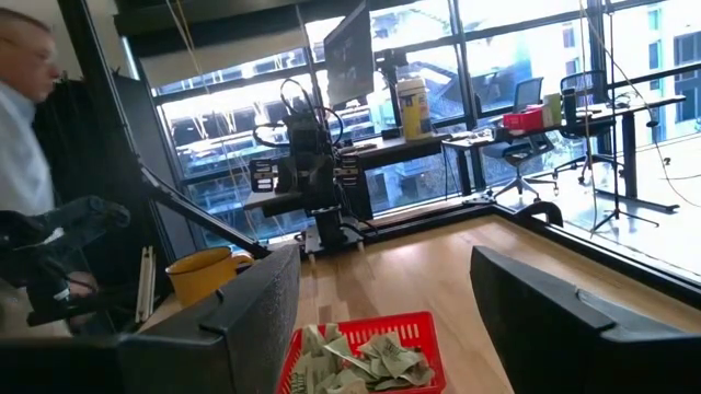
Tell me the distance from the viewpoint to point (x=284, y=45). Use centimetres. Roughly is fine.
Roughly 296 cm.
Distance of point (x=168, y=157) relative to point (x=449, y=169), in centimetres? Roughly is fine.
233 cm or so.
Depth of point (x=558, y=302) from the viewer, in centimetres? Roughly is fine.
About 7 cm from the camera.
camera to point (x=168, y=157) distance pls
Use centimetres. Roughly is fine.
Estimated at 284 cm.
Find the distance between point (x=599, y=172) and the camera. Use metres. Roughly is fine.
The camera is 2.91 m from point (x=599, y=172).
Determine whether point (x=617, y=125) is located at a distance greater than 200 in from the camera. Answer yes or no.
no
